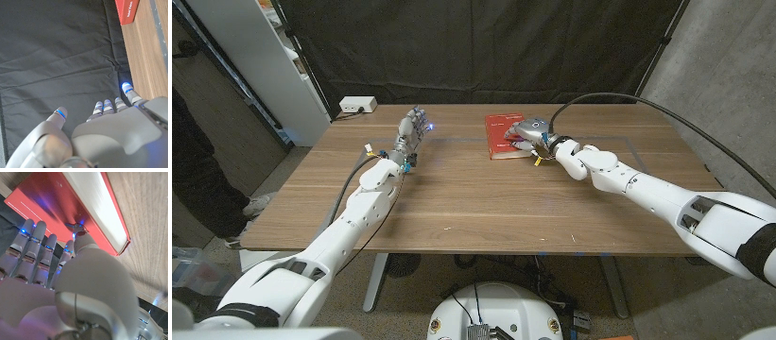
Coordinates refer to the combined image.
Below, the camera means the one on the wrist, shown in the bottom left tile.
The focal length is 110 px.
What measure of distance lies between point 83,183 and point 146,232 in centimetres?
11.2

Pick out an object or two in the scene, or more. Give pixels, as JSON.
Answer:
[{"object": "small metal key", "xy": [77, 226]}]

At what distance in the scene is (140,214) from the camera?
0.485 ft

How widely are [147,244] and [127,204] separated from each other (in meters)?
0.084

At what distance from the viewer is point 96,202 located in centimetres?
12.5

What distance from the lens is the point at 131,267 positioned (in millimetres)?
342

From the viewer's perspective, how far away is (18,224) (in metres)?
0.405

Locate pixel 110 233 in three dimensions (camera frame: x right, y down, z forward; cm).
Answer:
(3.3, -2.8, 16.0)

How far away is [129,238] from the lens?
201 millimetres

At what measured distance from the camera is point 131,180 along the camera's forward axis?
114 millimetres

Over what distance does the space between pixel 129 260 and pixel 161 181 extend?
0.678 feet

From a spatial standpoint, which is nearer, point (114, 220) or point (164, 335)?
point (114, 220)

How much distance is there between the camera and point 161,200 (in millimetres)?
122

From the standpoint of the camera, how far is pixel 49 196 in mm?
127

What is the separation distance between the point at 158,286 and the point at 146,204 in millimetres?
313

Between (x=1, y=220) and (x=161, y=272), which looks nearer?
(x=161, y=272)

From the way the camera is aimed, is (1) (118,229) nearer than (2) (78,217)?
No

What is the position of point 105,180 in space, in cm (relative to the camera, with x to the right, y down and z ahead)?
(2.0, -7.1, 12.1)
